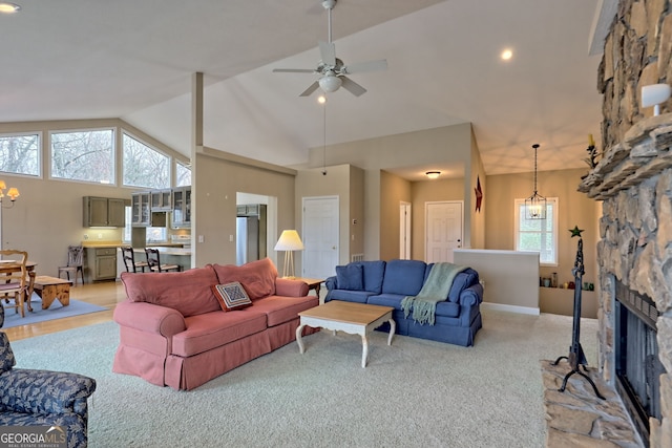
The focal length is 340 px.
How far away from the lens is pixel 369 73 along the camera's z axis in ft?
17.2

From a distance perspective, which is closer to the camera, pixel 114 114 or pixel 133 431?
pixel 133 431

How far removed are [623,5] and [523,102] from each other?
126 inches

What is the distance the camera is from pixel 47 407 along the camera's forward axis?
1.58 m

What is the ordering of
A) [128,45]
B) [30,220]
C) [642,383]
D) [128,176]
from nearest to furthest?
[642,383] < [128,45] < [30,220] < [128,176]

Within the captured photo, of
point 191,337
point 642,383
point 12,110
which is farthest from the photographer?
point 12,110

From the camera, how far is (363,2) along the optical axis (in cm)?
363

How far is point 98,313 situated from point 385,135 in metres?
5.96

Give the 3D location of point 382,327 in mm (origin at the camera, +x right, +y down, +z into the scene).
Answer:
(581, 1293, 4195)

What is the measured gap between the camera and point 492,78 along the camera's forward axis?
4.69 meters

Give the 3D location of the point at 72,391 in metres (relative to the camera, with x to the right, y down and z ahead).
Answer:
(-1.25, 0.80, 1.60)

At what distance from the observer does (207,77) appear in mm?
5559

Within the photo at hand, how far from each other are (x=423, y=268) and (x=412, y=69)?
290 centimetres

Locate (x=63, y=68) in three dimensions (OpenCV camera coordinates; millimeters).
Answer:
(-3526, -2011, 4363)

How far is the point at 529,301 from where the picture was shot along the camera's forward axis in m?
5.16

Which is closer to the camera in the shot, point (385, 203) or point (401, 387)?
point (401, 387)

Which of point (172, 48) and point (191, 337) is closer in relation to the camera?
point (191, 337)

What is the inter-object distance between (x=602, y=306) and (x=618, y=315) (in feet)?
0.99

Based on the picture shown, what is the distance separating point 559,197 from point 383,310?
20.7 feet

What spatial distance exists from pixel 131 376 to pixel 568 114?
654 centimetres

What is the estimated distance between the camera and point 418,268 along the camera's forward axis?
451cm

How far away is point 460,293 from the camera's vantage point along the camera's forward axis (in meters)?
3.87

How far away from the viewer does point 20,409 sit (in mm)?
1617
